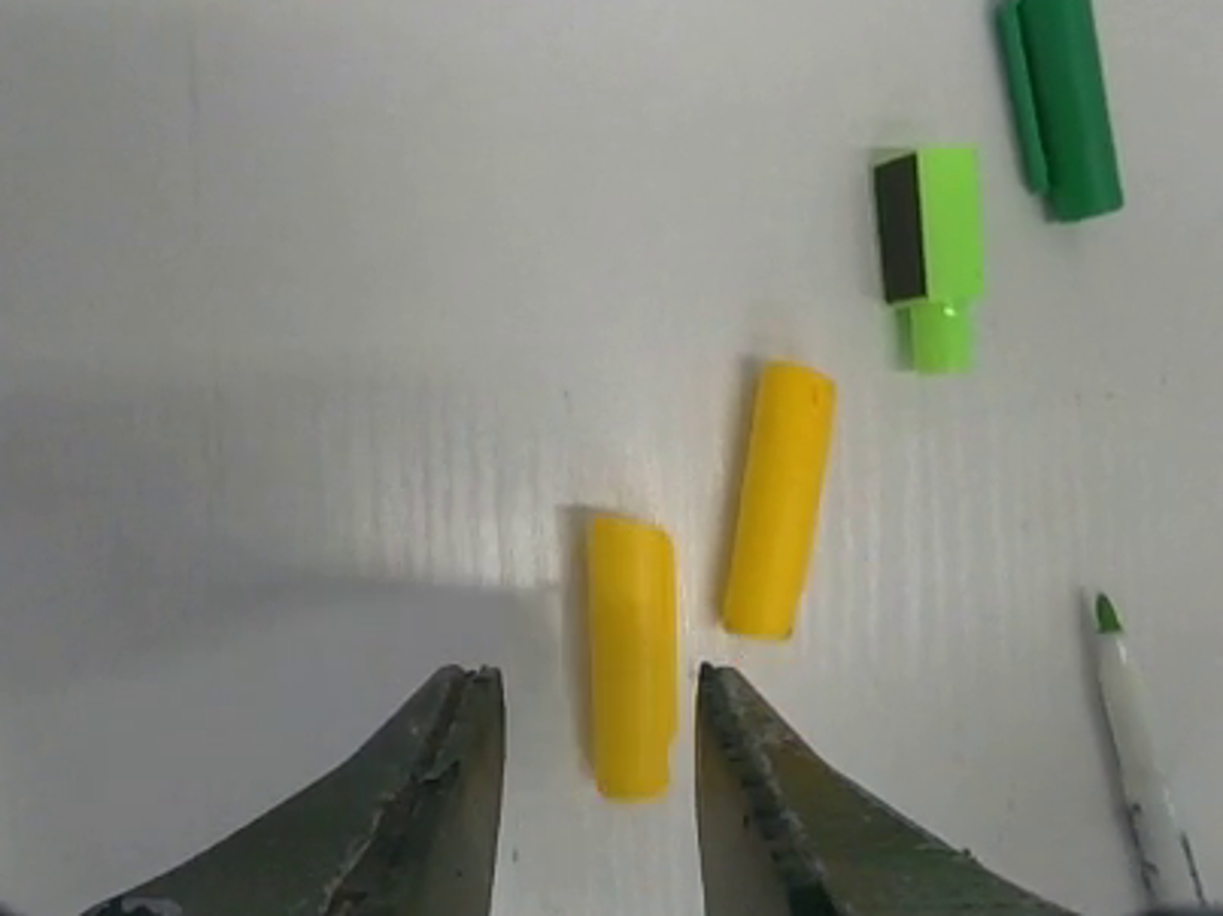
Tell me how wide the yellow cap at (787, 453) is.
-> 1.1 centimetres
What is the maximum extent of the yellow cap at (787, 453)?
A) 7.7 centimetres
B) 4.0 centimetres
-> B)
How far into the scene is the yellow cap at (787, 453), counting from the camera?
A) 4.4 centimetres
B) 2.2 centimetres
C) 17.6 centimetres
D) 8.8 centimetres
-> C)
